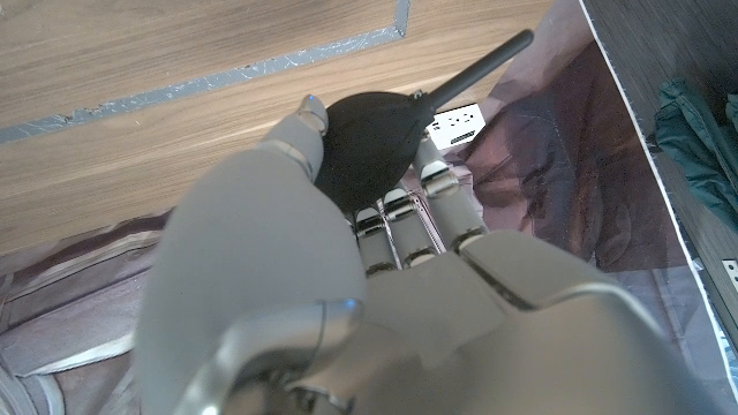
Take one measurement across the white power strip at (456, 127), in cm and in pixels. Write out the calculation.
Actual size ≈ 6.9 cm
Edge pixels: (451, 109), (461, 143)
Size in the image = √((461 - 451)² + (143 - 109)²) = 35 px
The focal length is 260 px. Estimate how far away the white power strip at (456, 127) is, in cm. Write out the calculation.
Depth = focal length × actual size / size in the image = 260 × 6.9 / 35 = 51.3 cm
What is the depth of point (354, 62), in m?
0.327
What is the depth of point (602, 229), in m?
0.499
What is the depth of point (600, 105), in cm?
51.0
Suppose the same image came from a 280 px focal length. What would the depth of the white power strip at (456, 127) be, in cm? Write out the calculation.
Depth = focal length × actual size / size in the image = 280 × 6.9 / 35 = 55.2 cm
